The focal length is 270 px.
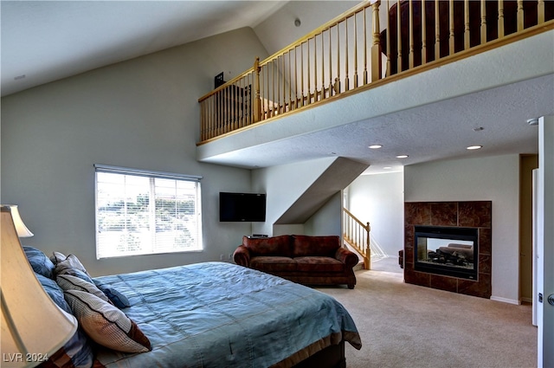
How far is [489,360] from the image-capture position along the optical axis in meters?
2.44

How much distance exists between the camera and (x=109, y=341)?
131cm

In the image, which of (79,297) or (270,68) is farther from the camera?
(270,68)

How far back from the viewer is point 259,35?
6.57 meters

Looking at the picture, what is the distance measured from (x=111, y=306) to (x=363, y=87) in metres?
2.67

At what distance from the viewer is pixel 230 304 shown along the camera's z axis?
1.98m

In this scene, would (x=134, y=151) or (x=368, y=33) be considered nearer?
(x=134, y=151)

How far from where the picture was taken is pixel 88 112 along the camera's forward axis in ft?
12.9

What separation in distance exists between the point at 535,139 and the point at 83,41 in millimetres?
5092

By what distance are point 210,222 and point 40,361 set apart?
475 centimetres

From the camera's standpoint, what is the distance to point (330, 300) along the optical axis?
7.30 ft

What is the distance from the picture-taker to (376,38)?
2.66 m

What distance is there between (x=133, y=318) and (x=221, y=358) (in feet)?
2.23

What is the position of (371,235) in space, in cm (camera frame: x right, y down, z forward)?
(273, 147, 777)

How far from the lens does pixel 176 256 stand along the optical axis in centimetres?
475

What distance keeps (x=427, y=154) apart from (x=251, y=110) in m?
2.86

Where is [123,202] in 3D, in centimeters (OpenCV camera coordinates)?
(-242, 29, 425)

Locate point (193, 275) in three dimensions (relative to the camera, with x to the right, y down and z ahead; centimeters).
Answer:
(-86, 95, 279)

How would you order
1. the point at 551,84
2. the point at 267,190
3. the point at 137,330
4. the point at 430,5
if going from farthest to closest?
1. the point at 267,190
2. the point at 430,5
3. the point at 551,84
4. the point at 137,330

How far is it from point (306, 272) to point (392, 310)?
1.50 meters

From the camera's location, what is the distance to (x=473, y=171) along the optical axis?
4.45 metres

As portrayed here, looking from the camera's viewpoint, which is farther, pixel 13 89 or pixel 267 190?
pixel 267 190

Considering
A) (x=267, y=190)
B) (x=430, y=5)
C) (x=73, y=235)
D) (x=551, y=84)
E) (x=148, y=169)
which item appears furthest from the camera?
(x=267, y=190)
